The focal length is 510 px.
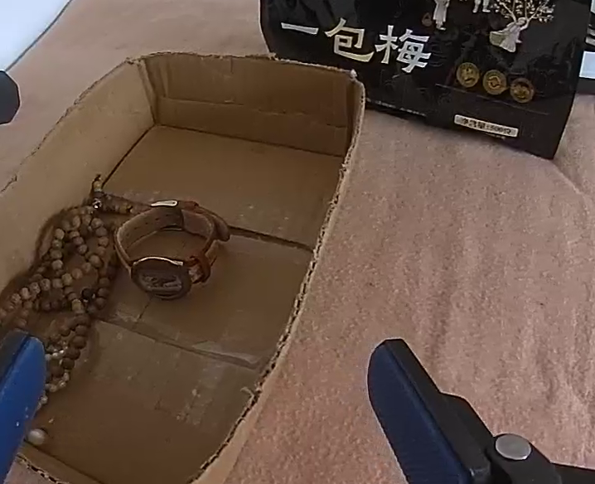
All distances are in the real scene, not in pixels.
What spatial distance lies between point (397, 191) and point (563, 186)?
121mm

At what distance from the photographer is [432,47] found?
12.80 inches

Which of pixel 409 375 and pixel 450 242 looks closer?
pixel 409 375

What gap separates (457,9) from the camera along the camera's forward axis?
0.998 ft

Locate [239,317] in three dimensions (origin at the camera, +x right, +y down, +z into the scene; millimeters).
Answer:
(-29, 39, 261)

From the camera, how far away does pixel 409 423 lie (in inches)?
3.83

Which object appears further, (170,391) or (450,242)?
(450,242)

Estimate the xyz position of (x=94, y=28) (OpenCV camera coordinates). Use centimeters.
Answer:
(-21.2, -22.9, 48.1)

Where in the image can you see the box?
[263, 370]

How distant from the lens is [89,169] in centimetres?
31.2

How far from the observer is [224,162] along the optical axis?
0.336 m

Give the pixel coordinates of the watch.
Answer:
(167, 252)

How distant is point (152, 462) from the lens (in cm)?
21.1

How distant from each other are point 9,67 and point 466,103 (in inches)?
17.90

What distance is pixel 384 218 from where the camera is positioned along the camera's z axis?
1.007 ft

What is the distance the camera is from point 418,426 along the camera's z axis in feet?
0.305

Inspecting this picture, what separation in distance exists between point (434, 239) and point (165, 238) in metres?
0.160

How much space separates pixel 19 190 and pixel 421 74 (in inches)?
10.74
